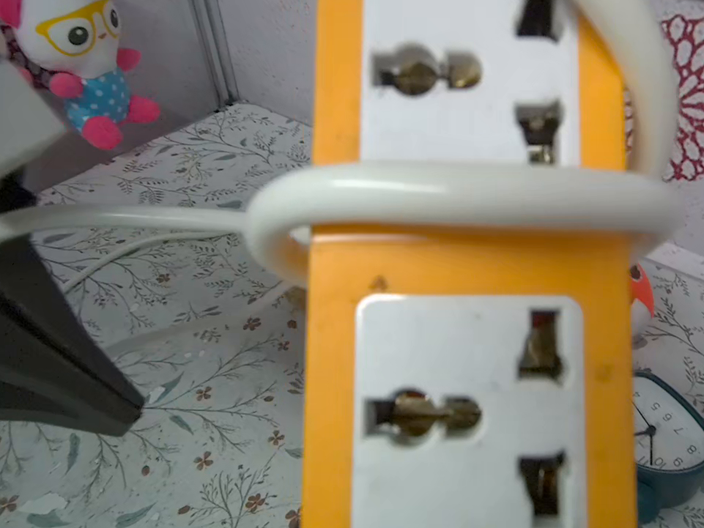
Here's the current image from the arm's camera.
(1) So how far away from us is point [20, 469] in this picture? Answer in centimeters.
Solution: 45.8
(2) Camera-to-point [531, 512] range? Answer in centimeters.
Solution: 7.0
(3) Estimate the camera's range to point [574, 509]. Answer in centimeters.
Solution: 6.7
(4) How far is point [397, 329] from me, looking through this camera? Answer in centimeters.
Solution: 7.4
